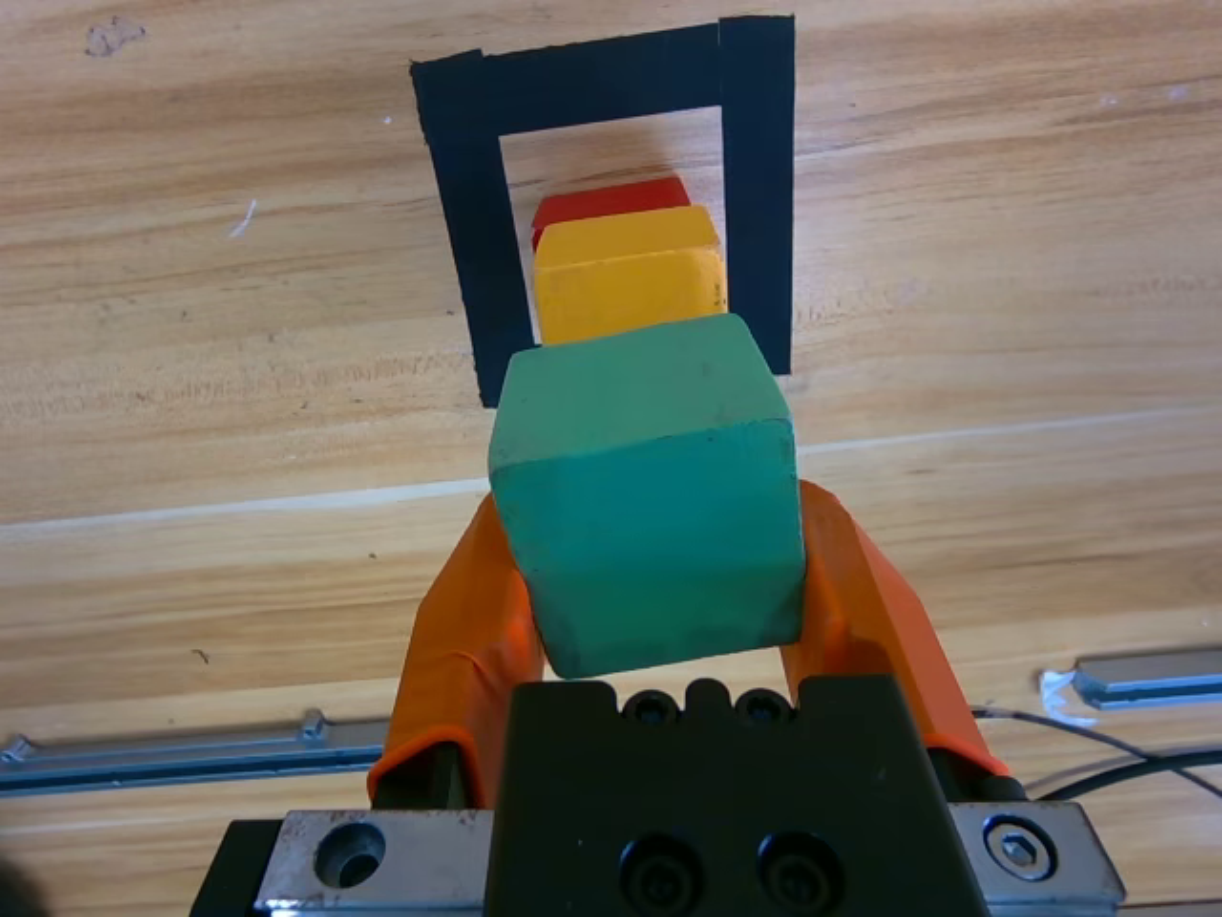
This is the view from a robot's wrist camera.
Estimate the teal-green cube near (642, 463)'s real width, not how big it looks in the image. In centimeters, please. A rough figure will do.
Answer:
~4 cm
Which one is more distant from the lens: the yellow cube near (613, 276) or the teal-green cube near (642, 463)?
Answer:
The yellow cube
